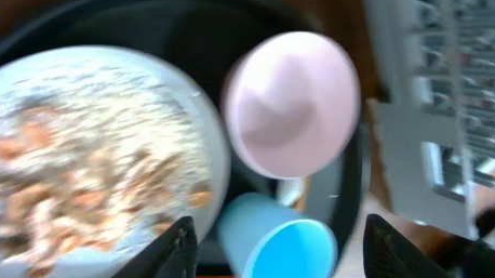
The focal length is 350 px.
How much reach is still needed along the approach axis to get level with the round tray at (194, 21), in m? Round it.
Roughly 0.21 meters
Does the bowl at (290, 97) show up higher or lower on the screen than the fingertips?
Higher
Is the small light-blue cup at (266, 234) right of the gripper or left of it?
Left
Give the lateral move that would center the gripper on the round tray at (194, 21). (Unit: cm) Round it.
Left by 7 centimeters
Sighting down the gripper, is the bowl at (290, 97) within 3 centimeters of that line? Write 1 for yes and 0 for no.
0
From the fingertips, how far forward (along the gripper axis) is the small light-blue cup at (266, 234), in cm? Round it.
Roughly 11 centimeters
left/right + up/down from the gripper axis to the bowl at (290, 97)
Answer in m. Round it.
Right by 0.01 meters / down by 0.06 meters
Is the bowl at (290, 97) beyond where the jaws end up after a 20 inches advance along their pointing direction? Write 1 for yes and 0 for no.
0
